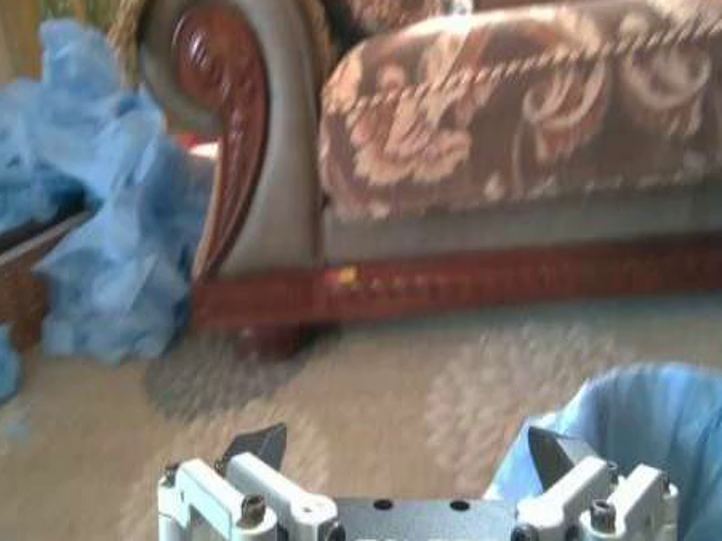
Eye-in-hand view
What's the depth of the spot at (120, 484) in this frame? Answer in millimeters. 876 mm.
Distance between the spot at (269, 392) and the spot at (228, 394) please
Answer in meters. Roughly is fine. 0.08 m.
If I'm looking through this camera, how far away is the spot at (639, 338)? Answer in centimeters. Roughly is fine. 100 cm.
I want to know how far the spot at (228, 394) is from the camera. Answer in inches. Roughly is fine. 41 in.
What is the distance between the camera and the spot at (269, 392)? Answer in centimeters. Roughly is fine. 102 cm.
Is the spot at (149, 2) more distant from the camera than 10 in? Yep.
